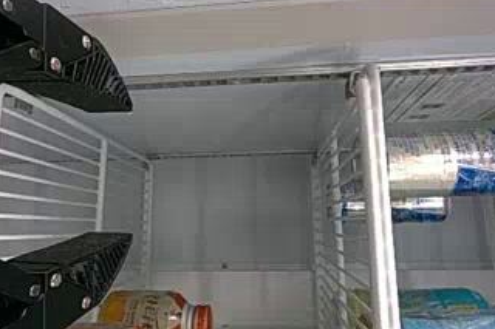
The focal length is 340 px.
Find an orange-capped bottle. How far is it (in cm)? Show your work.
Position in the image: (155, 311)
Endpoints: (100, 309), (213, 322)
Size in pixels = sqrt((213 - 100)^2 + (322 - 309)^2) = 114 px
Actual size: about 13.2 cm
Depth = focal length * actual size / size in pixels = 340 * 13.2 / 114 = 39.4 cm
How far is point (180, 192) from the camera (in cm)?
58.0
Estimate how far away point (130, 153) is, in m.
0.501
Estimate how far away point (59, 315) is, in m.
0.117
